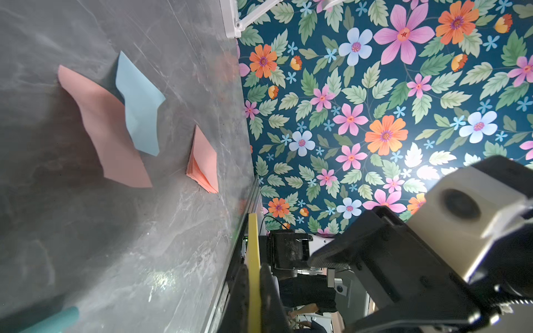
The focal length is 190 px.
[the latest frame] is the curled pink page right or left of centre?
Left
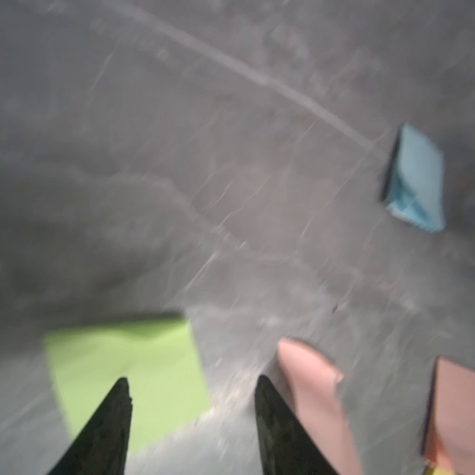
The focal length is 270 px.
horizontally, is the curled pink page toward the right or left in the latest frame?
Right
